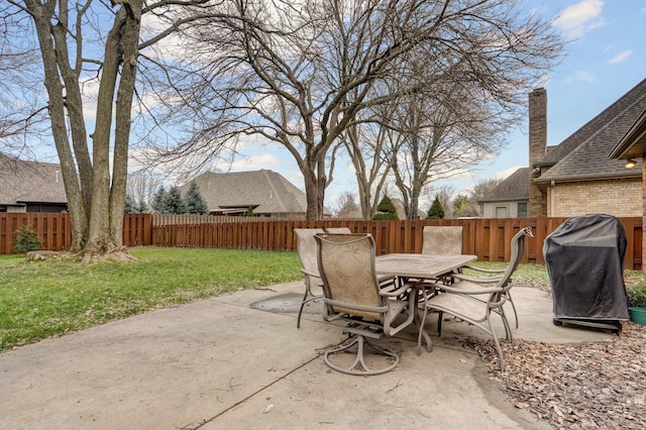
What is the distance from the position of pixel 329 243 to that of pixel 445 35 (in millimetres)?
6919

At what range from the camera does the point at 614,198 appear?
10.4 m

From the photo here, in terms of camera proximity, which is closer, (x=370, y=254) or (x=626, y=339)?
(x=370, y=254)

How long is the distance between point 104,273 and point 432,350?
631cm

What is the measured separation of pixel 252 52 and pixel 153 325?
822cm

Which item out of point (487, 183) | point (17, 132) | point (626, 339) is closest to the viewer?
point (626, 339)

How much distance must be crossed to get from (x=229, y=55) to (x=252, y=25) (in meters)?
2.20

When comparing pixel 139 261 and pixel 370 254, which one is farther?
pixel 139 261

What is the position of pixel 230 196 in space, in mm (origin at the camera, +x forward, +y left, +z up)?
(27891, 7936, 1605)

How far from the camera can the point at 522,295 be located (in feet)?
17.1

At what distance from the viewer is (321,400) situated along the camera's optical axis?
209cm

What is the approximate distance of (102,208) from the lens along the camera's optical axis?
25.5ft

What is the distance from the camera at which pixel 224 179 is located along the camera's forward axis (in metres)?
29.4

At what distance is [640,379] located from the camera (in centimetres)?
236

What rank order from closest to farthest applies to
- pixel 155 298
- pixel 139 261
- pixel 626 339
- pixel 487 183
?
1. pixel 626 339
2. pixel 155 298
3. pixel 139 261
4. pixel 487 183

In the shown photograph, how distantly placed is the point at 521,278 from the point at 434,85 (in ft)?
14.6

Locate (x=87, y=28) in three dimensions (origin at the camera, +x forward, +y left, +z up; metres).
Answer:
(10.16, 7.38, 5.83)

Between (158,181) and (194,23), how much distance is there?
18.6 feet

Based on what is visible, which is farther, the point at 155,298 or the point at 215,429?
the point at 155,298

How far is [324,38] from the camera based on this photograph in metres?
10.3

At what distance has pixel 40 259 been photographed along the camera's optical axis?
8039 millimetres

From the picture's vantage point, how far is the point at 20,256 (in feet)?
34.2

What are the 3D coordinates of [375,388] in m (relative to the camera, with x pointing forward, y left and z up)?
(2.25, -0.37, -1.20)
